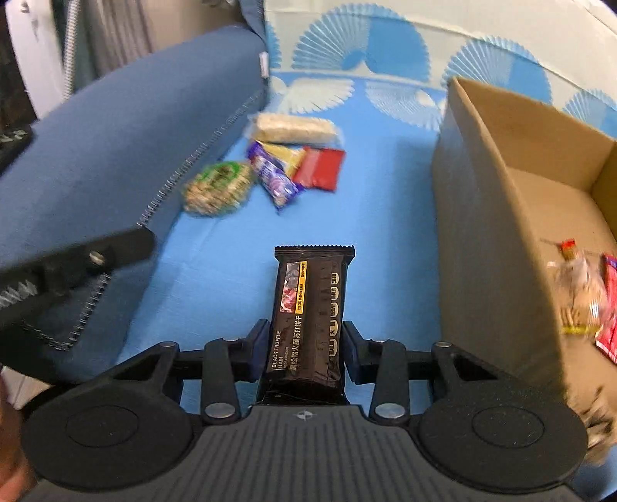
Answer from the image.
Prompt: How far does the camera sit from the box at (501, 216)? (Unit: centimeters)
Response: 12.7 centimeters, roughly.

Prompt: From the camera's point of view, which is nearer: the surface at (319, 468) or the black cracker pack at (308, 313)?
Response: The surface at (319, 468) is in front.

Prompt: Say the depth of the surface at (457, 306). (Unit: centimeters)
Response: The surface at (457, 306) sits about 18.5 centimeters away.

